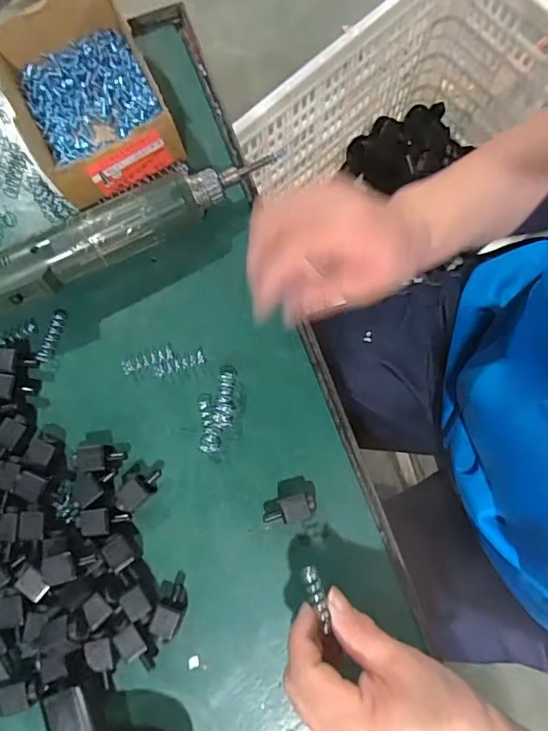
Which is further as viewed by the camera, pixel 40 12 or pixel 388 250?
pixel 40 12

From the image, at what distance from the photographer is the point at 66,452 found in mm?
392

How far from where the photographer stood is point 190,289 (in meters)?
0.414

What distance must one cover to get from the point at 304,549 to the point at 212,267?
0.228m

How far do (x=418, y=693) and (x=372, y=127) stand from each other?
1188 mm

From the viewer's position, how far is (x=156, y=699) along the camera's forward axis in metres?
0.355

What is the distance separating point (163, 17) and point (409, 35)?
77.8cm

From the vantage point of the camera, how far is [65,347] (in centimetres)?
41.1

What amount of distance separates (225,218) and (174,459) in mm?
196

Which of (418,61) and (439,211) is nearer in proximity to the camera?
(439,211)

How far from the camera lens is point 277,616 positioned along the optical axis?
0.364 metres

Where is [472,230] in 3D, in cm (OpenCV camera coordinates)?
(13.5, -9.1, 35.6)

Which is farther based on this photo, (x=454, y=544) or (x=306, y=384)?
(x=454, y=544)

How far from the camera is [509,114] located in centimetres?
111.6

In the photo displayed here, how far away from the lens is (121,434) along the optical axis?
1.291 ft

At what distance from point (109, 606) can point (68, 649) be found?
3.7 centimetres

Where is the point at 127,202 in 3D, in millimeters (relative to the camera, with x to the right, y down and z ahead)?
(-109, -121, 392)

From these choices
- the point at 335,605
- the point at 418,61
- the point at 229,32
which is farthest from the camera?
the point at 229,32

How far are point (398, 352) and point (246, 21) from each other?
1.519 m

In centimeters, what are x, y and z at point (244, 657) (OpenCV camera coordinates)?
(-2.1, 20.7, 35.8)

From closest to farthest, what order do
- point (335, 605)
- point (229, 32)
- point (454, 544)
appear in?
point (335, 605) → point (454, 544) → point (229, 32)

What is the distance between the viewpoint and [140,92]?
1.429ft

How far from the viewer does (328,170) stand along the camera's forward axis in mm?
1223
